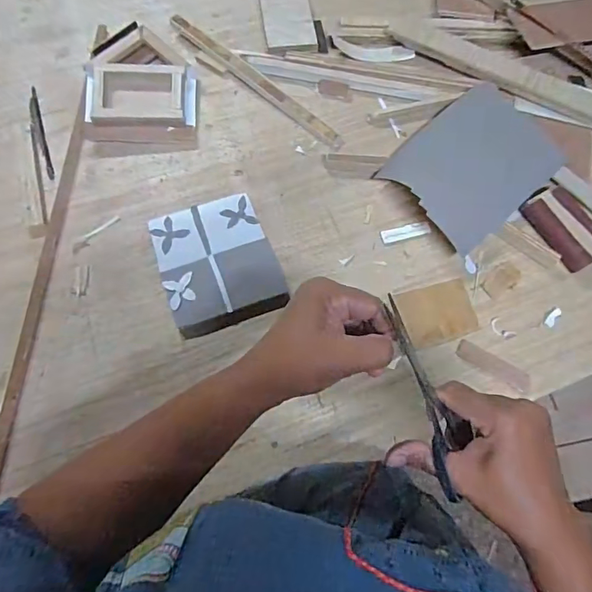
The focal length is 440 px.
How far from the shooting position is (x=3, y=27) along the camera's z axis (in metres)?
0.632

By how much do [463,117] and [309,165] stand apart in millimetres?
225

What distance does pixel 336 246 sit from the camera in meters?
0.533

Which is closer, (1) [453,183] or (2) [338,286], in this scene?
(2) [338,286]

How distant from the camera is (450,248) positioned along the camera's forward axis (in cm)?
52.8

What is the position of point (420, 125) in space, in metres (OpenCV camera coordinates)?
(0.173, -0.236, 0.579)

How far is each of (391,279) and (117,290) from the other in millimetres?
317

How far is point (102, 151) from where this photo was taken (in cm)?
57.3

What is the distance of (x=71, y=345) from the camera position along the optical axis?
0.494m

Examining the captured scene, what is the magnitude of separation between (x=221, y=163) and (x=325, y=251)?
0.600 feet

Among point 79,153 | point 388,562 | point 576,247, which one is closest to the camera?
point 388,562

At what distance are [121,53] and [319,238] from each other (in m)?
0.372

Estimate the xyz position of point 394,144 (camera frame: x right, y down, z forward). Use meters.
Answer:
(0.134, -0.207, 0.574)

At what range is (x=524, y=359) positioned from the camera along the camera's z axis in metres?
0.490

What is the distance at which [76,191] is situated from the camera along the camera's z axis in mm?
555

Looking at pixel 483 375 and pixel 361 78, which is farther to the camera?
pixel 361 78

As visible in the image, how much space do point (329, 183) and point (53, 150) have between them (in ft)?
1.169

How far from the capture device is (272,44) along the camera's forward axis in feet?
2.028

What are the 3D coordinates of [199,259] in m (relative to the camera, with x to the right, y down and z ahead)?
(-0.110, -0.045, 0.514)

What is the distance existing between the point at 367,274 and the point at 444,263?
0.316 feet

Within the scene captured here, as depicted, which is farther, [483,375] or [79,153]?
[79,153]

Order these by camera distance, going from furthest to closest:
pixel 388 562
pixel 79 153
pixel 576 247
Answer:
pixel 79 153
pixel 576 247
pixel 388 562

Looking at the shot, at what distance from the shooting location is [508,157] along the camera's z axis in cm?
55.5
